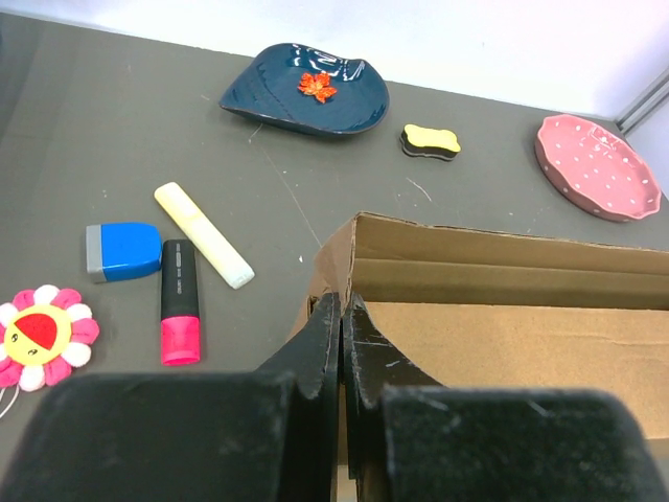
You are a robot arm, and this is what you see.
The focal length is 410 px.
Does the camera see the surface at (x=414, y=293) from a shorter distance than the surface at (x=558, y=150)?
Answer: yes
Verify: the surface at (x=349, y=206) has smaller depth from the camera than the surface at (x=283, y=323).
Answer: no
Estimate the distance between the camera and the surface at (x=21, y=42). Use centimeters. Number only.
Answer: 42.6
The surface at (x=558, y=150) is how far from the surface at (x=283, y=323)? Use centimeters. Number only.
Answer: 48.9
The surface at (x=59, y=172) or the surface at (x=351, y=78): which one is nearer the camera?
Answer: surface at (x=59, y=172)
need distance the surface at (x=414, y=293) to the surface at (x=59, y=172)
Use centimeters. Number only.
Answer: 34.3
